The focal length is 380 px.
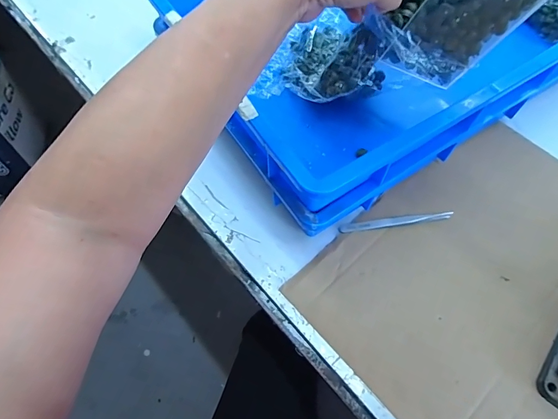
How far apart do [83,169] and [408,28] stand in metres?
0.267

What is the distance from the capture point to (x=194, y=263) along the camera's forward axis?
1.162 metres

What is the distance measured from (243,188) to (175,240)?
0.729 meters

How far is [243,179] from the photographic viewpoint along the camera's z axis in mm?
472

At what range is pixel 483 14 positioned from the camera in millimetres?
286

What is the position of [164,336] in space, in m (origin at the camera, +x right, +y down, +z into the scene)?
(-0.345, 0.383, 1.137)

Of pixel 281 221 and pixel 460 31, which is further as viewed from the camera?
pixel 281 221

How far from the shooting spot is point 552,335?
1.266ft

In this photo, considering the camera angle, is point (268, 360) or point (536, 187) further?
point (268, 360)

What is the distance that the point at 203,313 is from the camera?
3.824 ft

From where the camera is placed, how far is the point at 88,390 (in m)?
1.029

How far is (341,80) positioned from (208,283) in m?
0.898

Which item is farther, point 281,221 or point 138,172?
point 281,221

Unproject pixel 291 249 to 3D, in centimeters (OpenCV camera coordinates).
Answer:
(1.4, 4.6, 43.3)

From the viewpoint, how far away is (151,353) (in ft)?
3.669

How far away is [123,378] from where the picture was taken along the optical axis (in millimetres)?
1076

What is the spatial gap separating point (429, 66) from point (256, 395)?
480 millimetres

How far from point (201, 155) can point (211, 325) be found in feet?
3.249

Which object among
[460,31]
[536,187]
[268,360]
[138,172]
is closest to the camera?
[138,172]

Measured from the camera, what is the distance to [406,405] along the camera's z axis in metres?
0.360

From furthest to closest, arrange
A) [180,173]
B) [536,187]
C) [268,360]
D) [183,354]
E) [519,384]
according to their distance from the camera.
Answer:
[183,354] > [268,360] > [536,187] > [519,384] > [180,173]

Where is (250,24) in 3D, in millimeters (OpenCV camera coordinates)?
(-19, -120, 244)

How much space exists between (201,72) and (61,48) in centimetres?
46.6
